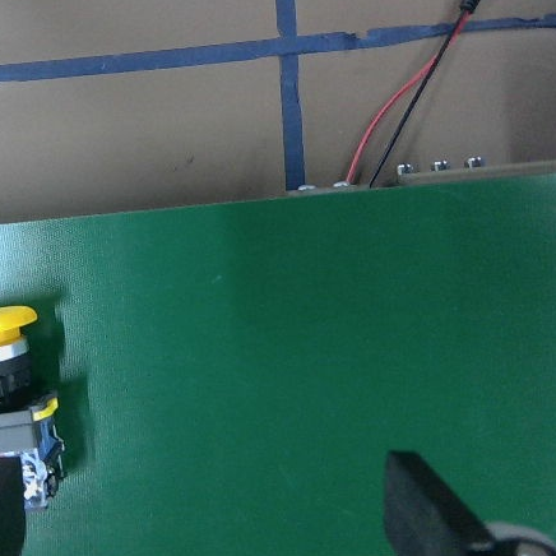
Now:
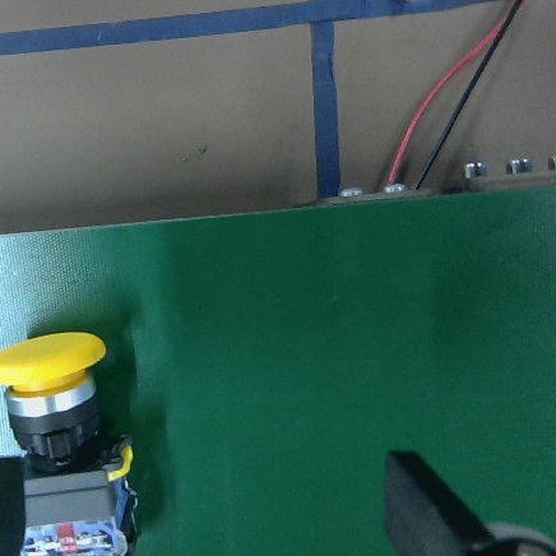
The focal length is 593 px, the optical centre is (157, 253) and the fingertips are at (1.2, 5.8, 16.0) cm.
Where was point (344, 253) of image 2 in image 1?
[299, 236]
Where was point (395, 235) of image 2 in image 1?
[341, 221]
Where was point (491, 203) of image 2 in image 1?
[421, 195]
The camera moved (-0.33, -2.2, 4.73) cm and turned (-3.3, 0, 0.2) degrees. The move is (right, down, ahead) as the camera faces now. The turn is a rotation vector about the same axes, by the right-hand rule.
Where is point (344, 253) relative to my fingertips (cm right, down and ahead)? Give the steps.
Match in image 1: (299, 236)
Lens distortion: small
Corrected for the turn = (299, 236) rotated by (3.3, 0, -0.2) degrees = (299, 201)
Parallax in y = 201 - 253 = -52 px
Pixels from centre = 201 - 253 = -52 px
Depth = (focal length * move down - pixels from centre * move ahead) / parallax = (593 * (-2.2) - (-52) * 4.73) / (-52) = (-1304.6 - (-245.96)) / (-52) = -1058.64 / (-52) = 20.4 cm
Right of the camera = (x - centre x) * depth / focal length = (344 - 157) * 20.4 / 593 = 6.4 cm
Down from the camera = (y - centre y) * depth / focal length = (253 - 253) * 20.4 / 593 = 0.0 cm
From the fingertips = (right, down, depth) - fingertips = (6.4, 0.0, 20.4) - (1.2, 5.8, 16.0) = (5.2, -5.8, 4.4) cm
Between the fingers? no
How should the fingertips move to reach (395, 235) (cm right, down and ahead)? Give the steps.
Match in image 1: (341, 221)
Lens distortion: small
Corrected for the turn = (341, 221) rotated by (3.3, 0, -0.2) degrees = (342, 186)
Parallax in x = 342 - 395 = -53 px
Pixels from centre = 342 - 157 = 185 px
Depth = (focal length * move right - pixels from centre * move ahead) / parallax = (593 * (-0.33) - 185 * 4.73) / (-53) = (-195.69 - 875.05) / (-53) = -1070.74 / (-53) = 20.2 cm
Right of the camera = (x - centre x) * depth / focal length = (395 - 157) * 20.2 / 593 = 8.1 cm
Down from the camera = (y - centre y) * depth / focal length = (235 - 253) * 20.2 / 593 = -0.6 cm
From the fingertips = (right, down, depth) - fingertips = (8.1, -0.6, 20.2) - (1.2, 5.8, 16.0) = (6.9, -6.4, 4.2) cm
Between the fingers? no
